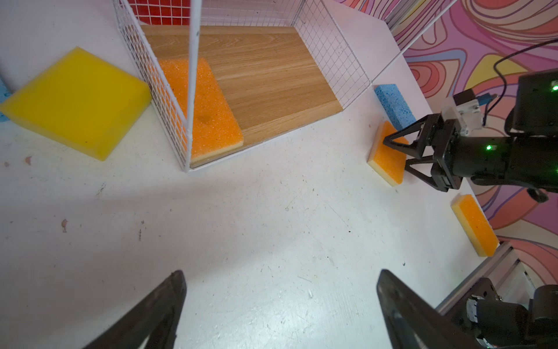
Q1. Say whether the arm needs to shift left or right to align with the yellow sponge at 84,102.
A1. left

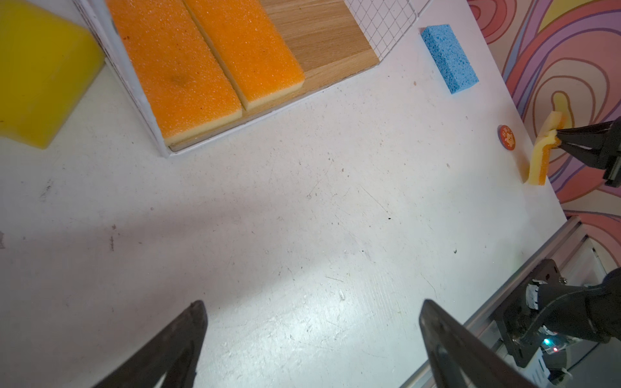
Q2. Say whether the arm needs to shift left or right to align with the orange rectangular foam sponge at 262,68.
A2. left

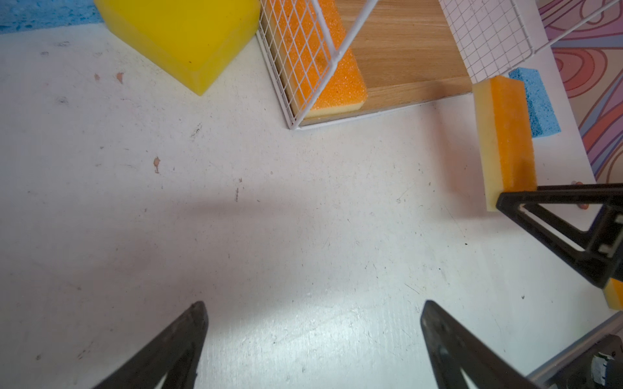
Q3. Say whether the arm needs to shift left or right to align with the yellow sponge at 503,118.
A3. right

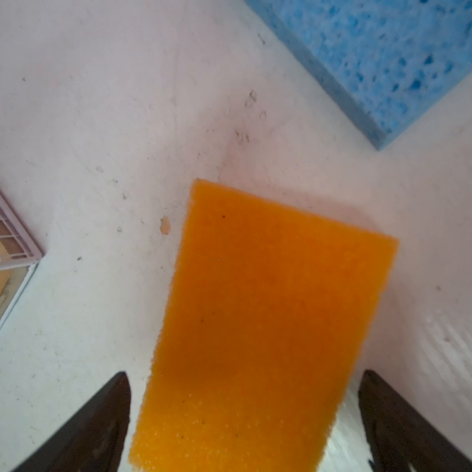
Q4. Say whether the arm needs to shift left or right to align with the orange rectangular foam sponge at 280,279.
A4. right

